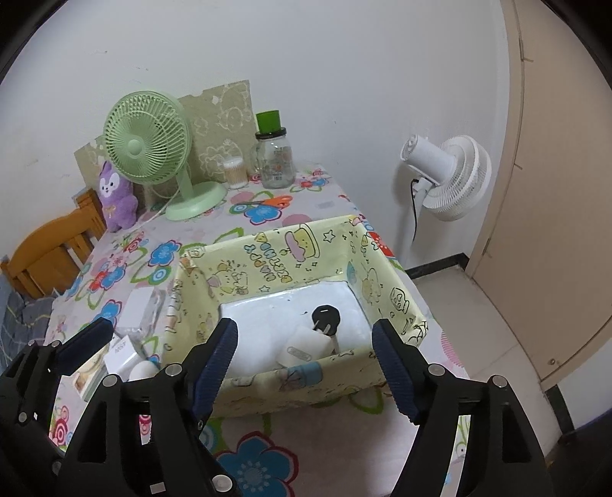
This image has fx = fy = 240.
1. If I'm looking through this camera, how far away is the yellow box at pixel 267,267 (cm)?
26.1 centimetres.
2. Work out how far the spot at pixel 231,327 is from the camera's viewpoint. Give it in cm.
10.9 centimetres.
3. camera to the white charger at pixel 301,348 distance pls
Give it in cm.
21.1 centimetres.
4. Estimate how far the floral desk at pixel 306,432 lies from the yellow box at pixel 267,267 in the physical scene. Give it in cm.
17.8 centimetres.
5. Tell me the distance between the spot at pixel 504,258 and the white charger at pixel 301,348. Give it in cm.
119.1 centimetres.
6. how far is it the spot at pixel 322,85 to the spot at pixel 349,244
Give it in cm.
52.9 centimetres.
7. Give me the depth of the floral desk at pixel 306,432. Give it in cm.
17.8 centimetres.
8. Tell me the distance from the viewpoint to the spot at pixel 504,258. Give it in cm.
85.7 centimetres.
